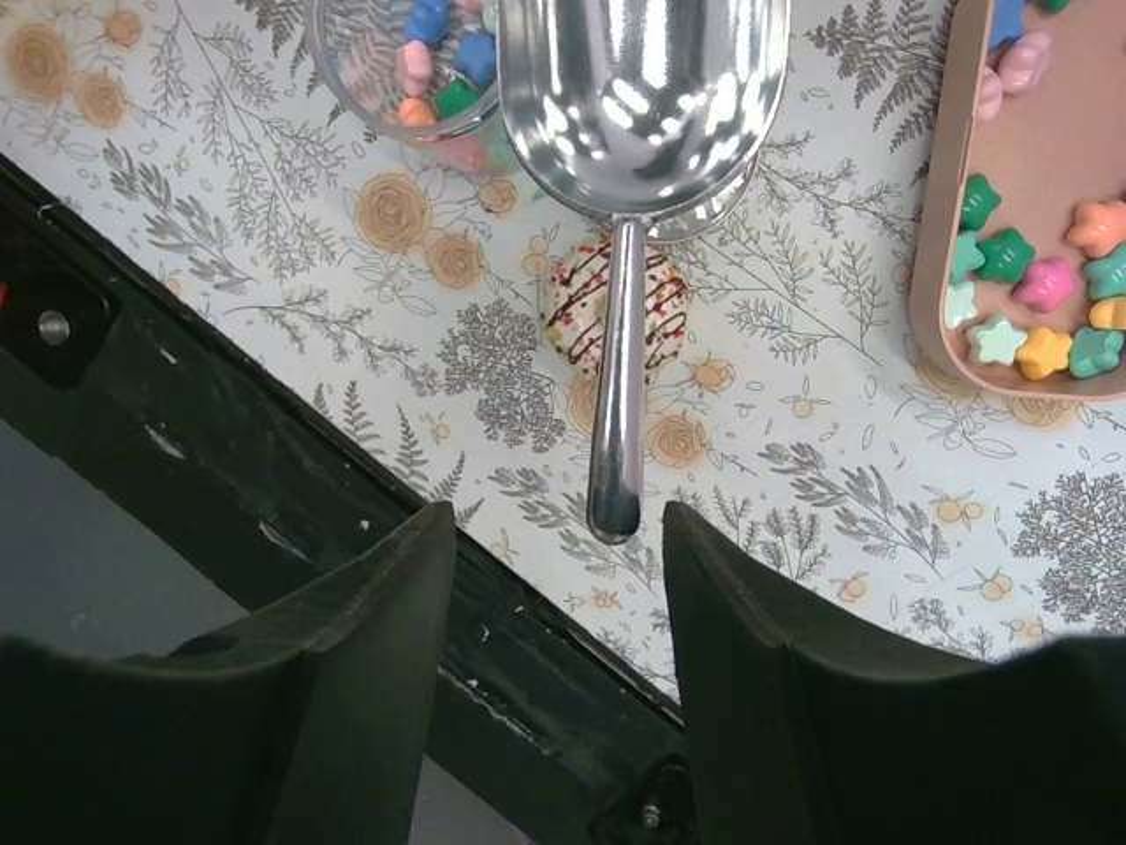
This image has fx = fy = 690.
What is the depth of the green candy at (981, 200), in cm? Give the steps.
Actual span ≈ 2.3 cm
Edge pixels: (976, 231), (985, 177)
Apparent span = √((985 − 976)² + (231 − 177)²) = 55 px
Distance = focal length × actual span ÷ apparent span = 690 × 2.3 ÷ 55 = 28.9 cm
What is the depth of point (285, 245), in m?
0.370
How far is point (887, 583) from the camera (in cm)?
35.4
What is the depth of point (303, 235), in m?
0.367
